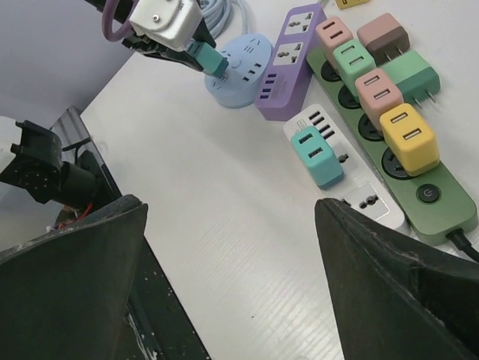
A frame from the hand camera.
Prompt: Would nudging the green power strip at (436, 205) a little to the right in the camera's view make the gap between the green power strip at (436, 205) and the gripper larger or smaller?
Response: larger

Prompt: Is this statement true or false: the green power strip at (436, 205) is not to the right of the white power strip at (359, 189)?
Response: false

